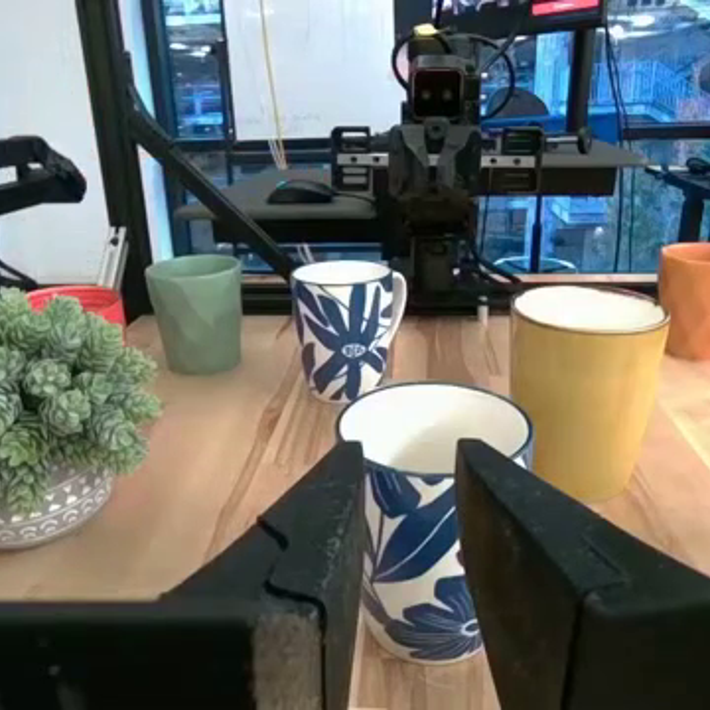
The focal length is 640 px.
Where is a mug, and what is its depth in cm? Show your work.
Position in the image: (350, 294)
Endpoints: (296, 331), (395, 331)
Apparent size = 395 − 296 = 99 px
Physical size ≈ 8.1 cm
Distance from the camera = focal length × physical size / apparent size = 640 × 8.1 / 99 = 52.4 cm
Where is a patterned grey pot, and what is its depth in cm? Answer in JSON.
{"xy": [4, 531], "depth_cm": 34.6}
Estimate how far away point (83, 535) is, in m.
0.39
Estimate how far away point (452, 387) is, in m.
0.31
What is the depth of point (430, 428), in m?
0.31
